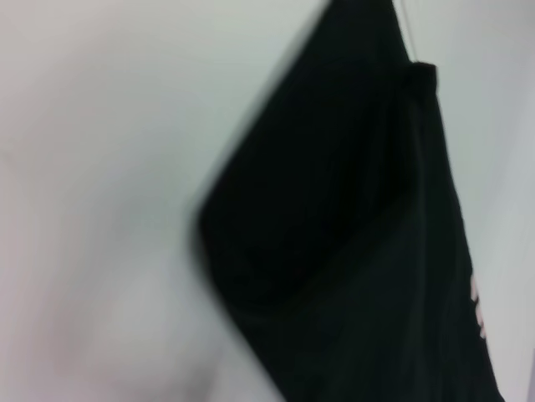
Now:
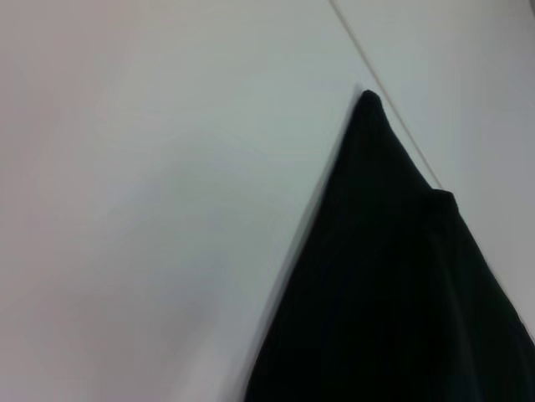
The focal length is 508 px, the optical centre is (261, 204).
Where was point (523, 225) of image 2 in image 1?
[476, 138]
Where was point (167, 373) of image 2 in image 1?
[133, 142]
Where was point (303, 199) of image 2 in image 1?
[291, 25]
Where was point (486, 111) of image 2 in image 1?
[472, 15]
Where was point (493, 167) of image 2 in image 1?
[465, 73]
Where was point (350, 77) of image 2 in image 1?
out of view
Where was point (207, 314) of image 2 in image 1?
[180, 101]
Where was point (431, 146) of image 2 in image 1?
[418, 27]
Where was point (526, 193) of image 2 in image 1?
[485, 110]
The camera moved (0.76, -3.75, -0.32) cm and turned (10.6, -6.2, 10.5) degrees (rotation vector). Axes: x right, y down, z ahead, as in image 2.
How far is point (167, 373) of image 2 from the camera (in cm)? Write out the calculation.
Match in image 1: (133, 142)
Lens distortion: small
Without the rotation = (133, 142) rotated by (-10.6, 6.2, -10.5) degrees = (190, 255)
Parallax in y = 255 - 373 = -118 px
Pixels from centre = 255 - 204 = 51 px
Depth = (focal length * move down - pixels from centre * move ahead) / parallax = (508 * (-3.75) - 51 * (-0.32)) / (-118) = (-1905 - (-16.32)) / (-118) = -1888.68 / (-118) = 16.0 cm
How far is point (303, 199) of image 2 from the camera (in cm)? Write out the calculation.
Match in image 1: (291, 25)
Lens distortion: small
Without the rotation = (291, 25) rotated by (-10.6, 6.2, -10.5) degrees = (320, 117)
Parallax in y = 117 - 199 = -82 px
Pixels from centre = 117 - 204 = -87 px
Depth = (focal length * move down - pixels from centre * move ahead) / parallax = (508 * (-3.75) - (-87) * (-0.32)) / (-82) = (-1905 - 27.84) / (-82) = -1932.84 / (-82) = 23.6 cm
